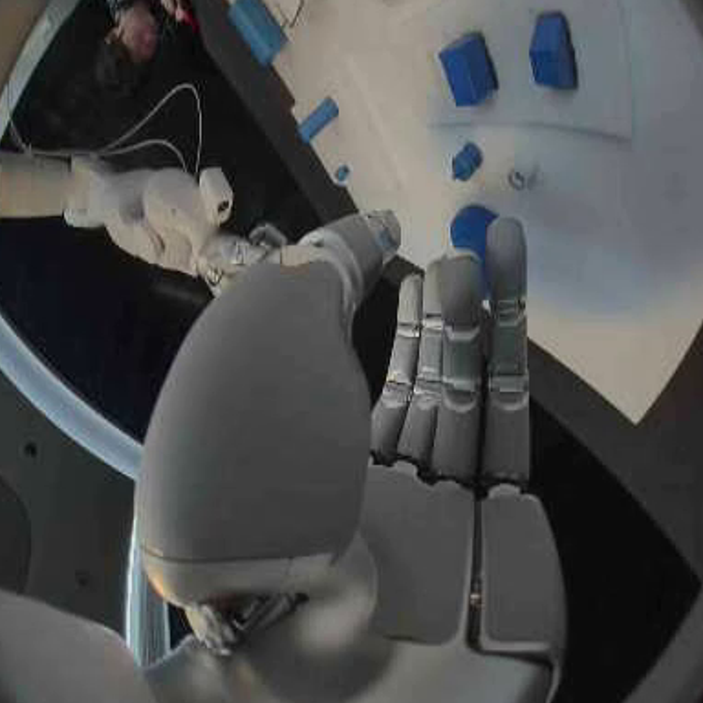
The camera sees the surface at x=379, y=114 at a depth of 154mm.
Of the pair the round blue disc at x=473, y=229 and the surface at x=420, y=97, the one farther out is the round blue disc at x=473, y=229.
Looking through the camera, the surface at x=374, y=75 is about 127mm away.
In camera coordinates, the surface at x=410, y=44 has a depth of 89mm.
Along the camera's viewing axis, the surface at x=394, y=46 is 97mm out.
